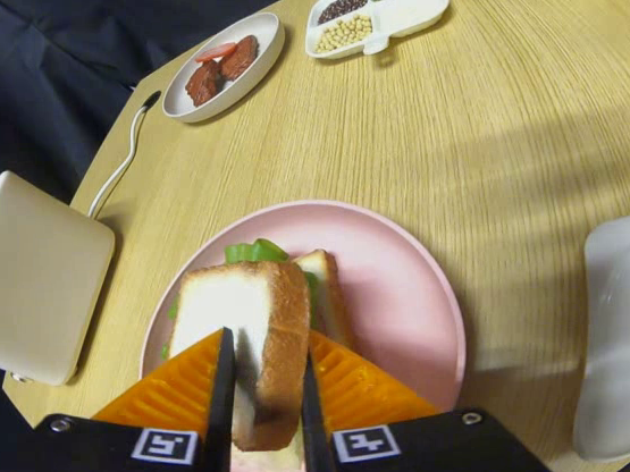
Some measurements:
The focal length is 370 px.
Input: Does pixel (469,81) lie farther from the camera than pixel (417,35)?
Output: no
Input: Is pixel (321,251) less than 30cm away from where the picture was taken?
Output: yes
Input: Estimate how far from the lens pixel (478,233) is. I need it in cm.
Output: 18.9cm
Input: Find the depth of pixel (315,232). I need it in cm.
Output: 22.9cm
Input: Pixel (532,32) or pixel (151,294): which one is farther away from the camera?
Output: pixel (151,294)
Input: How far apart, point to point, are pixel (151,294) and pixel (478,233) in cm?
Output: 27.5cm
